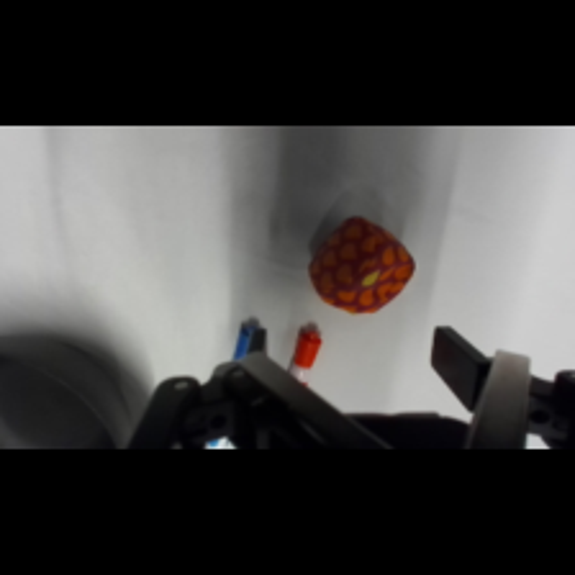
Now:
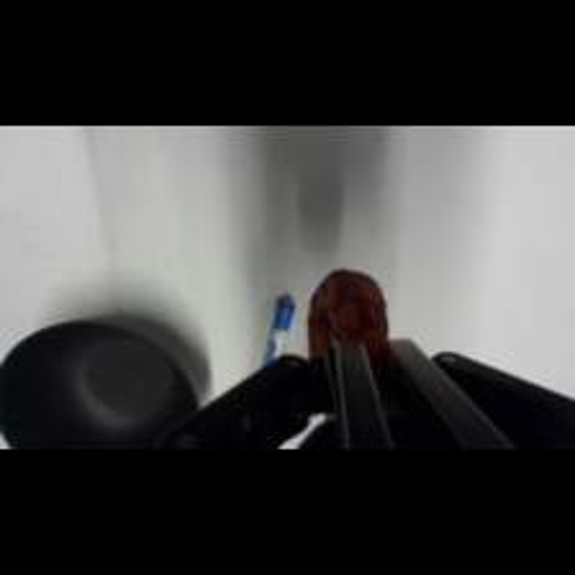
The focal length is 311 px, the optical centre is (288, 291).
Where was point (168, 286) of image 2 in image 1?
[104, 302]
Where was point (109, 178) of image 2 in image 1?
[27, 159]
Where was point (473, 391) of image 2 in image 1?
on the gripper
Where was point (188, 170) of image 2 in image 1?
[133, 157]
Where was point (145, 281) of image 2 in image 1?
[74, 294]
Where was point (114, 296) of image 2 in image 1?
[34, 310]
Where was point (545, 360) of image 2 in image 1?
hidden
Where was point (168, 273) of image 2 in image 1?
[104, 286]
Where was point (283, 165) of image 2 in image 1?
[257, 159]
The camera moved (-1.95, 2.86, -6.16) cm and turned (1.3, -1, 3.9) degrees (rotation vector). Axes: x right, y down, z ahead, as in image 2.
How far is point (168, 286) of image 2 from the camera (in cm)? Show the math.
Match in image 1: (104, 302)
Lens distortion: small
With the camera's turn undone = (104, 302) rotated by (-1.3, 1, -3.9) degrees = (112, 321)
Parallax in x = 112 - 168 = -56 px
Pixels from centre = 112 - 288 = -176 px
Depth = (focal length * move right - pixels from centre * move ahead) / parallax = (311 * (-1.95) - (-176) * (-6.16)) / (-56) = (-606.45 - 1084.16) / (-56) = -1690.61 / (-56) = 30.2 cm
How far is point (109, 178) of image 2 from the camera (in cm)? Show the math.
Match in image 1: (27, 159)
Lens distortion: small
With the camera's turn undone = (27, 159) rotated by (-1.3, 1, -3.9) degrees = (30, 186)
Parallax in x = 30 - 109 = -79 px
Pixels from centre = 30 - 288 = -258 px
Depth = (focal length * move right - pixels from centre * move ahead) / parallax = (311 * (-1.95) - (-258) * (-6.16)) / (-79) = (-606.45 - 1589.28) / (-79) = -2195.73 / (-79) = 27.8 cm
